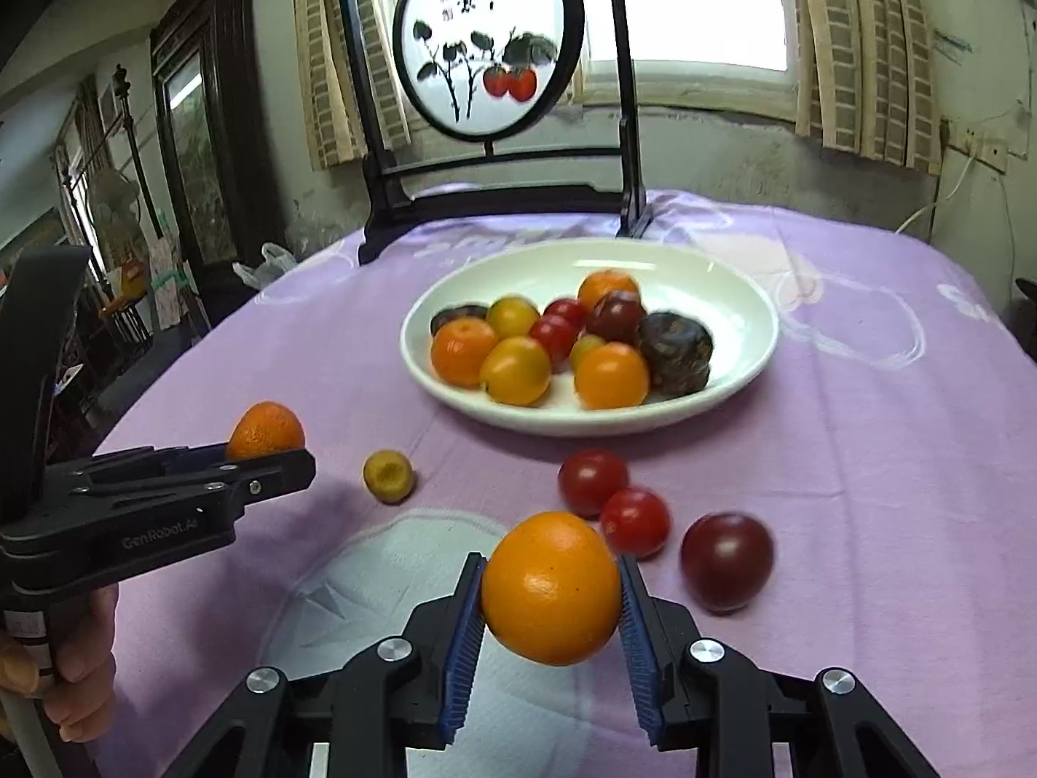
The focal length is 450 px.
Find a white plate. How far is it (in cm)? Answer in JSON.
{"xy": [681, 280], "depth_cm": 34.2}
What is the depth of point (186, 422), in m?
0.309
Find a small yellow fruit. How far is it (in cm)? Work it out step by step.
Position in the image: (389, 477)
Edge pixels: (375, 452), (403, 499)
Size in the image = √((403 - 375)² + (499 - 452)²) = 55 px
Real size ≈ 2.8 cm
Depth = focal length × real size / size in the image = 450 × 2.8 / 55 = 22.9 cm
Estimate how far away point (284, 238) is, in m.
1.314
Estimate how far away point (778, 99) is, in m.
0.671
